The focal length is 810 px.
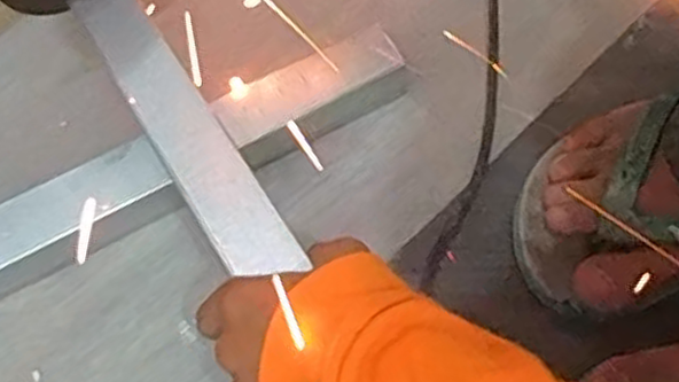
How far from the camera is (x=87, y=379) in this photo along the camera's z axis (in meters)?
0.46

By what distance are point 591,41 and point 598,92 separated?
0.139 feet

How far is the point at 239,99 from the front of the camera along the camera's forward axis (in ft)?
1.60

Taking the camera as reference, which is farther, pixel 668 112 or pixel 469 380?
pixel 668 112

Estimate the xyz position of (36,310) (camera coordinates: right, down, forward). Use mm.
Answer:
(-178, 70, 472)

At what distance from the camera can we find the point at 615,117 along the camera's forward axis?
492 mm

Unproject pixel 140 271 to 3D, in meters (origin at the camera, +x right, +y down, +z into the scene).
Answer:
(-0.119, 0.048, 0.482)

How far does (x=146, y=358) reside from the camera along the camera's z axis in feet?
1.51

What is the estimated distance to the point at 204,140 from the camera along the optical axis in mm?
432

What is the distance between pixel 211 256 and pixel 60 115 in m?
0.15

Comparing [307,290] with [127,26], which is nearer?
[307,290]

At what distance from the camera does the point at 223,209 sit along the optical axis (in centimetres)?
41.4

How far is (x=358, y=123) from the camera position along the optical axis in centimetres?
52.5

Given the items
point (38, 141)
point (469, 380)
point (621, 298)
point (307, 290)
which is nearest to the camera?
point (469, 380)

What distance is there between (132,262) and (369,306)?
0.20m

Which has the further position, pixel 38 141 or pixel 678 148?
pixel 38 141

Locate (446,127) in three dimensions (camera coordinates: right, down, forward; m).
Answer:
(0.069, -0.041, 0.523)

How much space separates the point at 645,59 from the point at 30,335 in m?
0.42

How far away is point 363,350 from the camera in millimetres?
320

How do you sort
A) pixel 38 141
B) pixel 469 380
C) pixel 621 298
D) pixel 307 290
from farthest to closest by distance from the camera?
pixel 38 141, pixel 621 298, pixel 307 290, pixel 469 380

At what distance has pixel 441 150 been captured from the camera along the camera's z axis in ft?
1.70

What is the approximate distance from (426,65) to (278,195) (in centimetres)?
13.4

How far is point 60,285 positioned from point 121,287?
36 mm
